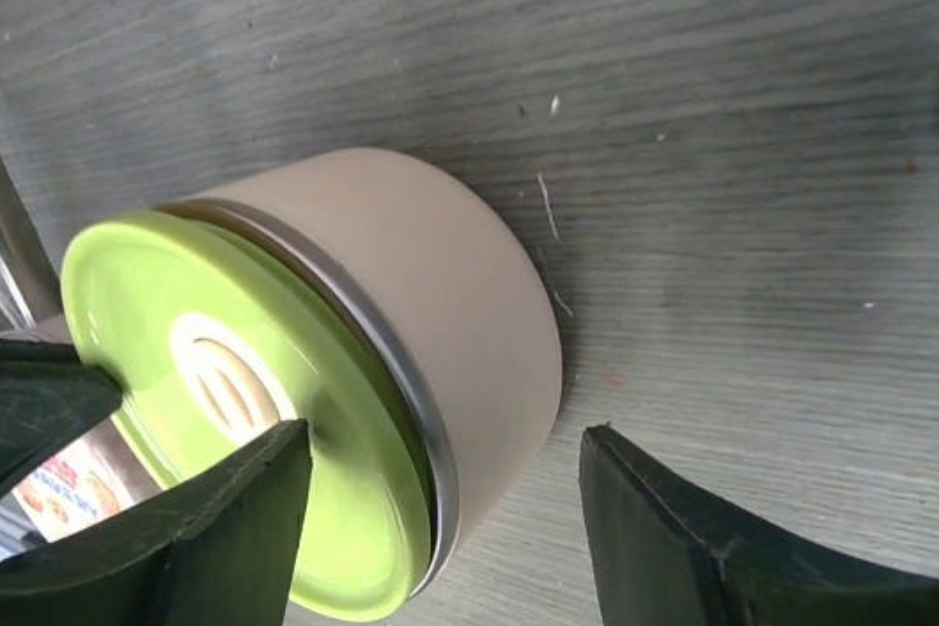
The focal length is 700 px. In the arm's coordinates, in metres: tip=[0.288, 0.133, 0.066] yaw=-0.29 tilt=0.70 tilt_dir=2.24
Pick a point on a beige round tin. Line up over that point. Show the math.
Beige round tin: at (427, 311)
Where the gripper would land: (442, 437)
Error right in the image ≈ -0.009 m
Error up in the image ≈ 0.023 m
Image right, in the arm's axes = (cos(yaw), sin(yaw)) = (cos(-0.29), sin(-0.29)) = (0.958, -0.286)
Image up, in the arm's axes = (-sin(yaw), cos(yaw)) = (0.286, 0.958)
Move = error right × image right + error up × image up = -0.009 × (0.958, -0.286) + 0.023 × (0.286, 0.958) = (-0.002, 0.025) m
New position = tip + move = (0.288, 0.133) + (-0.002, 0.025) = (0.286, 0.158) m
Distance to move = √((-0.002)² + 0.025²) = 0.025 m
Lined up before the move (within 0.02 m)? 0.025 ≥ 0.02, so no
